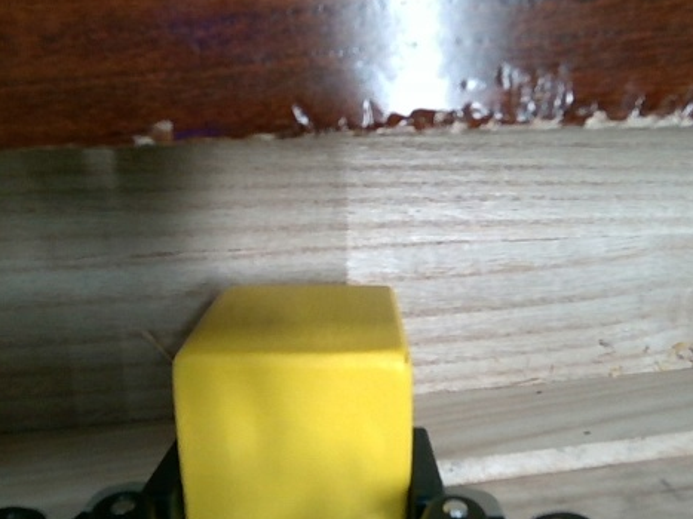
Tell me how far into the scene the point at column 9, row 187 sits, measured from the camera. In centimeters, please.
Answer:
About 15.8 centimeters from the camera.
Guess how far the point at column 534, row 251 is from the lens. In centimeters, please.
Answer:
Somewhere near 18.8 centimeters.
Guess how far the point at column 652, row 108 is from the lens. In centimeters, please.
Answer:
Depth: 9.5 centimeters.
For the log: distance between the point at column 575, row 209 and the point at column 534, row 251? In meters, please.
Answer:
Approximately 0.019 meters.
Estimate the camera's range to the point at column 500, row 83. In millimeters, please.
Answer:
Approximately 90 millimeters.
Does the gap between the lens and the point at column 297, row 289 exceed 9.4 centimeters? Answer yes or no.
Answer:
yes
